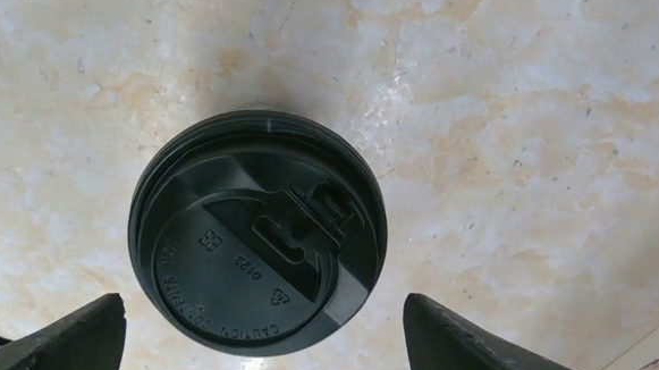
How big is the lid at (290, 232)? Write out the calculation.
Actual size ≈ 8.5 cm
Edges: (129, 232), (386, 232)
Size in the image = 386 - 129 = 257 px
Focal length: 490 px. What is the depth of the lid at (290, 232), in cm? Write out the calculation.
Depth = focal length × actual size / size in the image = 490 × 8.5 / 257 = 16.2 cm
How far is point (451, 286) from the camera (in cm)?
29.4
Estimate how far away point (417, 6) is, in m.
0.227
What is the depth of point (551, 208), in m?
0.272
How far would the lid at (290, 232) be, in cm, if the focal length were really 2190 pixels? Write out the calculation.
Depth = focal length × actual size / size in the image = 2190 × 8.5 / 257 = 72.4 cm
